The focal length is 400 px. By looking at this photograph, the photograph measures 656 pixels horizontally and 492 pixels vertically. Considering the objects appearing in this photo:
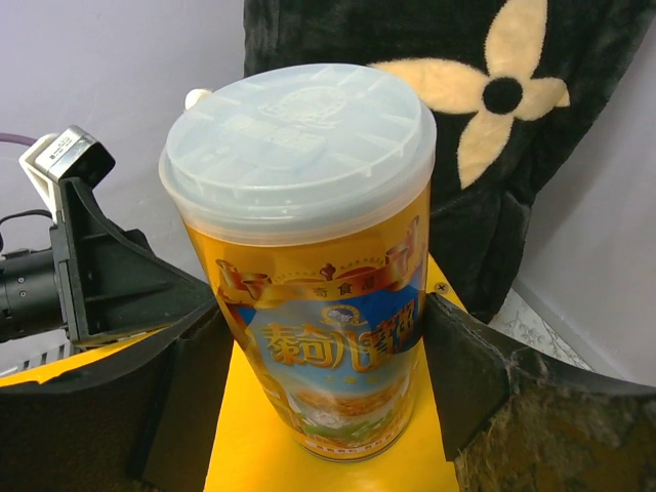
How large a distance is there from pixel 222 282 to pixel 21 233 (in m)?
0.607

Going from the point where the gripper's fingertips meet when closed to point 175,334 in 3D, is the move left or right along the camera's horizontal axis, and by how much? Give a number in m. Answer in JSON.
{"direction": "left", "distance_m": 0.039}

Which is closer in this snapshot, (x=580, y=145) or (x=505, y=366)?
(x=505, y=366)

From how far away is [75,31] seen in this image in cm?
43.3

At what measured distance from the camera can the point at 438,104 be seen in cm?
30.4

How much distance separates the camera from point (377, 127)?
88 mm

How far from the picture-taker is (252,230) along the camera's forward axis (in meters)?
0.079

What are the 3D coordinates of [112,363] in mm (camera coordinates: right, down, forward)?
(-46, 24, 83)

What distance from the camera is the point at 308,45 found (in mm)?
322

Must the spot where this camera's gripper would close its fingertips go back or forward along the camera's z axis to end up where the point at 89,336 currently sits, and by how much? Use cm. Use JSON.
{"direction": "forward", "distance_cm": 7.1}

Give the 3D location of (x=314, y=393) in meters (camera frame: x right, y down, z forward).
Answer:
(-0.006, 0.046, 0.128)

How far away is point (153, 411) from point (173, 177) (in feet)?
0.160

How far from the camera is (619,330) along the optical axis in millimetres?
497

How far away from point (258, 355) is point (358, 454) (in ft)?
0.258

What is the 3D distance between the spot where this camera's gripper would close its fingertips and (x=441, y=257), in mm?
255

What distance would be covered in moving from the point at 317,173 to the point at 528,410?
0.058 m

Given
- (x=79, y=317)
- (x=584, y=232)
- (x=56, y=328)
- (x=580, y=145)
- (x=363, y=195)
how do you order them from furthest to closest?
1. (x=584, y=232)
2. (x=580, y=145)
3. (x=56, y=328)
4. (x=79, y=317)
5. (x=363, y=195)

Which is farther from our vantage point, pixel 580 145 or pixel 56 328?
pixel 580 145

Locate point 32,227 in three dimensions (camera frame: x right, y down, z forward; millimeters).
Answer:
(-414, -33, 549)

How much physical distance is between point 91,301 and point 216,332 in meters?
0.147

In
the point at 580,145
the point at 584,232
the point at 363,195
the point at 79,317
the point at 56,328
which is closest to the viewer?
the point at 363,195

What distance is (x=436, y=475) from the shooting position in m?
0.165

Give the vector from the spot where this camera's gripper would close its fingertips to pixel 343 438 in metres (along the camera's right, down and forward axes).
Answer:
(0.005, 0.053, 0.003)

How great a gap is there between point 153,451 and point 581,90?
0.385 metres

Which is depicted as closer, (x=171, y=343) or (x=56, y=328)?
(x=171, y=343)

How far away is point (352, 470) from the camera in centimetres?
17.2

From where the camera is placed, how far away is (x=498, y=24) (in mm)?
280
